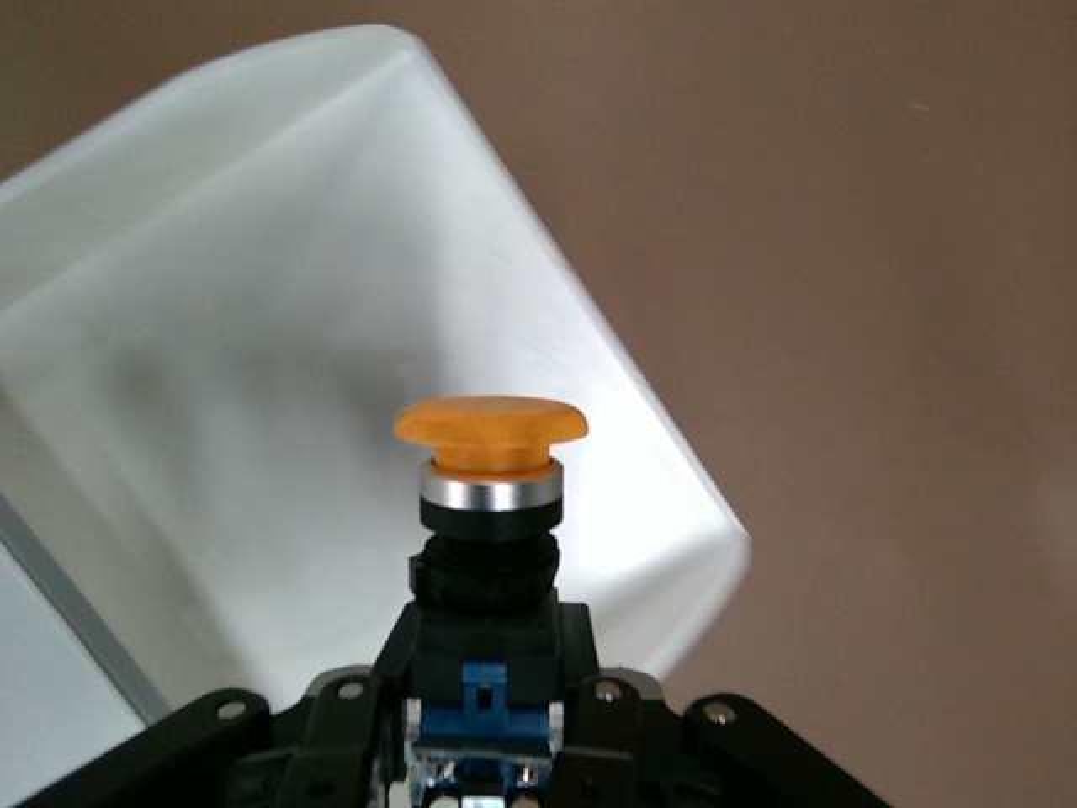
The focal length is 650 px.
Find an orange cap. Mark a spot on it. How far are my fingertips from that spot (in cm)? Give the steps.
Where the fingertips would meet: at (499, 643), depth ≈ 16.4 cm
Orange cap: at (502, 436), depth ≈ 13.5 cm
Forward = object depth − fingertip depth = 13.5 − 16.4 = -2.9 cm
Right of the fingertips ≈ 0.2 cm
Down from the fingertips ≈ -5.3 cm
Straight-line distance = √(forward² + right² + down²) = √((-2.9)² + 0.2² + (-5.3)²) = 6.0 cm
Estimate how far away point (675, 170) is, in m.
0.402
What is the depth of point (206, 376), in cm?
26.8
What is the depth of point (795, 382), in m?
0.417
